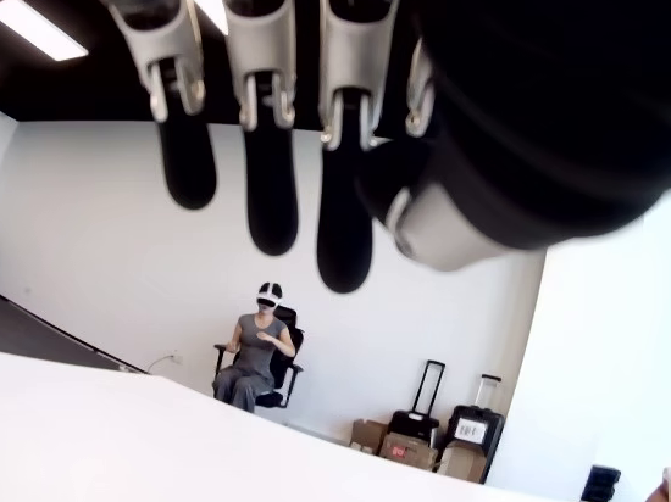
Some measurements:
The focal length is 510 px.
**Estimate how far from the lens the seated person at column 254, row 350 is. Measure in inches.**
160.3in

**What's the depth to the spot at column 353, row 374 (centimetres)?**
461.1cm

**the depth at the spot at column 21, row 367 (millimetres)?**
577mm

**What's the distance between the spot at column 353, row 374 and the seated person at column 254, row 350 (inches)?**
40.8in

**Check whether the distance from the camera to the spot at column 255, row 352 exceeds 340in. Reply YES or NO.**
NO

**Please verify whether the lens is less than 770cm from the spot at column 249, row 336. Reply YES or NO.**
YES

